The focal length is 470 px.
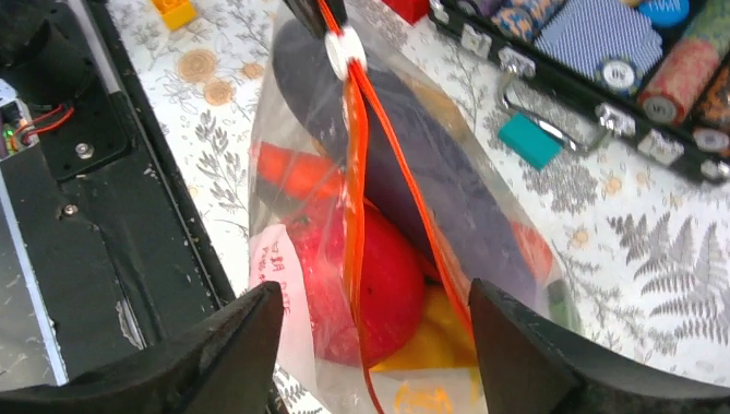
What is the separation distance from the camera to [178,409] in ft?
0.24

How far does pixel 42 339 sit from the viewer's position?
368 mm

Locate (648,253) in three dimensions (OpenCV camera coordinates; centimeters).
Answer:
(23.1, 3.8, 37.4)

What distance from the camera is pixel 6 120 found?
45.4 cm

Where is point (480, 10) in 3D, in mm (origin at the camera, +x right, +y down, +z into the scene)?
(103, -175, 426)

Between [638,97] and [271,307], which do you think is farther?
[638,97]

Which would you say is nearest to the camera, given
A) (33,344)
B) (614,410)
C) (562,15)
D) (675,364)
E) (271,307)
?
(614,410)

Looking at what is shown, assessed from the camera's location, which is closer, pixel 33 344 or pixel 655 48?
pixel 33 344

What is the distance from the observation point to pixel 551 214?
1.282 ft

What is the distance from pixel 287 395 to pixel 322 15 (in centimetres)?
27.5

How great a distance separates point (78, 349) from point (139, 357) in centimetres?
34.1

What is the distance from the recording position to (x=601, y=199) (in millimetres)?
394

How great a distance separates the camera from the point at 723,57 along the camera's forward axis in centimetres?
40.7

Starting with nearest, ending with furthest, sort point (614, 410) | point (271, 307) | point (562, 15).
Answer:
point (614, 410) → point (271, 307) → point (562, 15)

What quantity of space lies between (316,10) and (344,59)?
0.02 m

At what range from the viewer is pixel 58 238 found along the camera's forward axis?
1.312ft

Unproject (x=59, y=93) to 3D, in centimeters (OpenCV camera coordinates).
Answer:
(-27.4, -10.1, 43.3)

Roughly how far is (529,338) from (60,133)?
1.548ft

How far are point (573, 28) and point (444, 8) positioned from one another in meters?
0.12

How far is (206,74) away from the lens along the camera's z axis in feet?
1.52

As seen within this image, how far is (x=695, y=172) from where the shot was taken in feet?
1.23

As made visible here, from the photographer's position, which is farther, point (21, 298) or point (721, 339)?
point (21, 298)

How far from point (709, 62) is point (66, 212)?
559 millimetres
